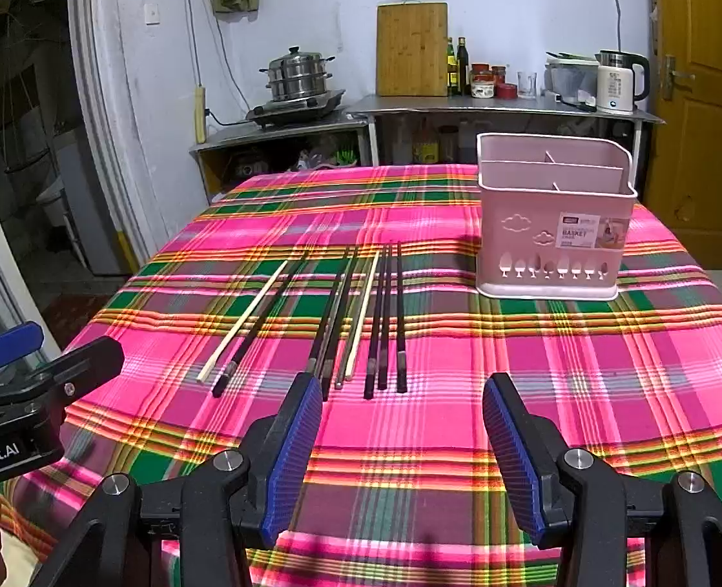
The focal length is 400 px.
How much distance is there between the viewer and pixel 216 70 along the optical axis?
1.508 m

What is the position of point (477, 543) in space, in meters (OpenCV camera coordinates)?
(0.062, 0.141, 0.185)

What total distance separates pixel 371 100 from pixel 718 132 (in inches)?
60.40

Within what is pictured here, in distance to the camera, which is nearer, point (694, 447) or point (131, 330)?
point (694, 447)

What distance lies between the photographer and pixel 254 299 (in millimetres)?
417

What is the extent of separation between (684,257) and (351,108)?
127.6 cm

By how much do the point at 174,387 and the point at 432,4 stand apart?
5.682 ft

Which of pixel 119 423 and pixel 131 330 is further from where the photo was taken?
pixel 131 330

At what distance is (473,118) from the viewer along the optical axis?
154.6 centimetres

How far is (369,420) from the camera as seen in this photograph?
0.274 m

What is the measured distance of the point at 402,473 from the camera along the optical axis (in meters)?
0.233

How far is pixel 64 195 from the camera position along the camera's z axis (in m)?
1.817

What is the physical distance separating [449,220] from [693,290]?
1.066 ft

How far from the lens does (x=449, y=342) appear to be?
32.6cm

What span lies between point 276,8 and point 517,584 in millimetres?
2079

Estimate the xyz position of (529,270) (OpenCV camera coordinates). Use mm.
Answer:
(158, -22, 350)

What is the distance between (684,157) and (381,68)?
138.2 cm

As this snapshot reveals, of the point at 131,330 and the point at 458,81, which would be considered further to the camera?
the point at 458,81

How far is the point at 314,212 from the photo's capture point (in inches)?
23.87

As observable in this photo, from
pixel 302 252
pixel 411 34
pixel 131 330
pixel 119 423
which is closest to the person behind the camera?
pixel 119 423

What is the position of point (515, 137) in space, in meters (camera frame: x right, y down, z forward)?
(0.158, -0.162, 0.367)

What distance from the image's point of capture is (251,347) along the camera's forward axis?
1.178 ft

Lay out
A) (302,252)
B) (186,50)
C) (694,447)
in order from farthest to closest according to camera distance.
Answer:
(186,50) > (302,252) > (694,447)
